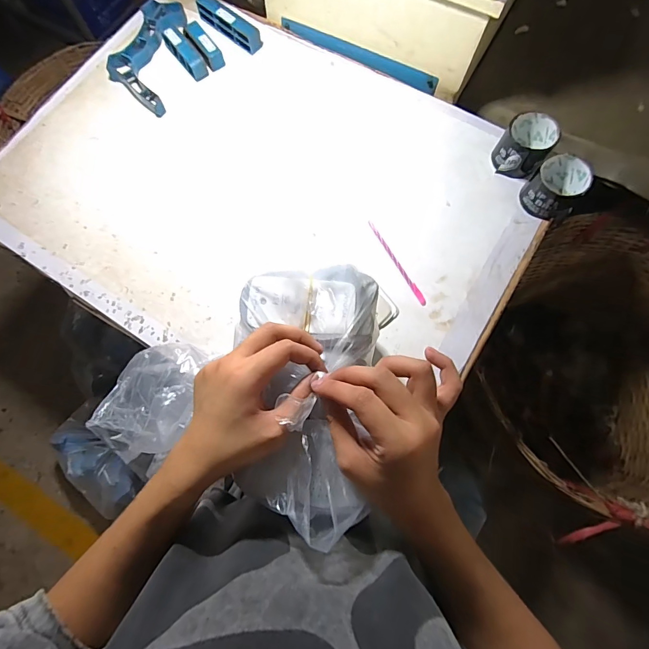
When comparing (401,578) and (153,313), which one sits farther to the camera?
(153,313)

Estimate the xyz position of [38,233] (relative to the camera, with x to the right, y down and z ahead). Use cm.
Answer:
(-55.4, -17.8, 68.7)

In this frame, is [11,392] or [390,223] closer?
[390,223]

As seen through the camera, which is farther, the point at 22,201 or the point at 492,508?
the point at 492,508

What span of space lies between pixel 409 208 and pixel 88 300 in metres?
0.611

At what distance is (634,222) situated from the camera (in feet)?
3.464

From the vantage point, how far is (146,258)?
668 millimetres

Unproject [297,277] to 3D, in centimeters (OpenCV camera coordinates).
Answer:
(-2.7, -4.7, 36.8)

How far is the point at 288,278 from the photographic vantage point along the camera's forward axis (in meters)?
0.370

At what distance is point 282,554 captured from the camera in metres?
0.300

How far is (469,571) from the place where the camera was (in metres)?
0.326

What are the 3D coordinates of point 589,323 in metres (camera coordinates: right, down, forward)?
(0.919, -0.006, 1.357)

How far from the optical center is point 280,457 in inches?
12.60

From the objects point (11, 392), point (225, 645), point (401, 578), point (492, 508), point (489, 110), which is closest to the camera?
point (225, 645)

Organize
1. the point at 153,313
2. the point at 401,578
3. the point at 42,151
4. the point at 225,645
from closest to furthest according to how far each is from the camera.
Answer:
the point at 225,645
the point at 401,578
the point at 153,313
the point at 42,151

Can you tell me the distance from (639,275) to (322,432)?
4.374 ft

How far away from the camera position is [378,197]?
709 millimetres

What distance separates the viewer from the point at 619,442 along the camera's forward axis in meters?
1.349

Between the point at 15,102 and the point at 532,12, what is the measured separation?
159.5cm

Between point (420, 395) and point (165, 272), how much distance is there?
0.532m

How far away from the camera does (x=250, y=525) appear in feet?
1.209

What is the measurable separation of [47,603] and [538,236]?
0.826 metres

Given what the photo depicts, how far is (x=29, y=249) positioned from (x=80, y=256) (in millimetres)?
102
